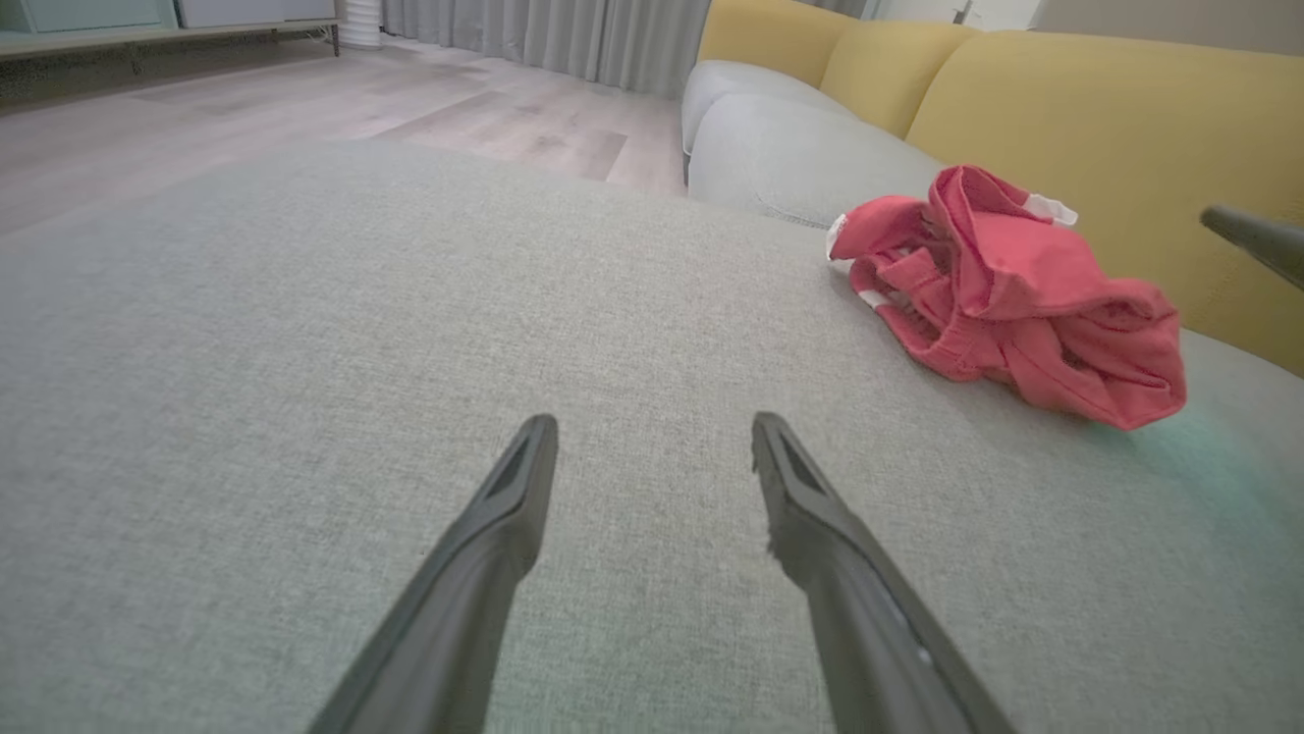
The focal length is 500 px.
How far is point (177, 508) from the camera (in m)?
0.142
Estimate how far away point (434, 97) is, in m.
2.047
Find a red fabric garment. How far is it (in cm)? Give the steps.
Pixel: (980, 278)
Endpoints: (871, 201), (1164, 417)
Apparent span = sqrt((1164 - 871)^2 + (417 - 201)^2) = 364 px
Physical span: about 17.8 cm
Distance from the camera = focal length * physical span / apparent span = 500 * 17.8 / 364 = 24.5 cm
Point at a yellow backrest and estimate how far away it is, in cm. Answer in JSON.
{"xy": [1143, 128], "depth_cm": 72.4}
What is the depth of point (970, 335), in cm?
23.7
